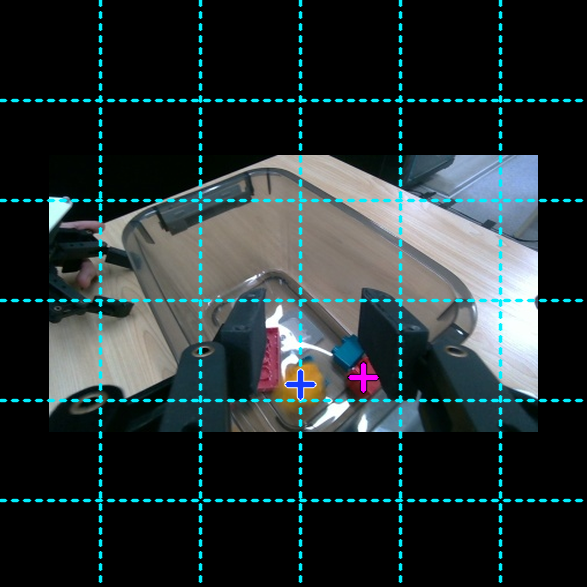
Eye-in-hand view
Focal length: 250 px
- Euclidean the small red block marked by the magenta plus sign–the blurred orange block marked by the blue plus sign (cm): 5.6
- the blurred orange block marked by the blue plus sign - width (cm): 5.0
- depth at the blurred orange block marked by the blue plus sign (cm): 22.8
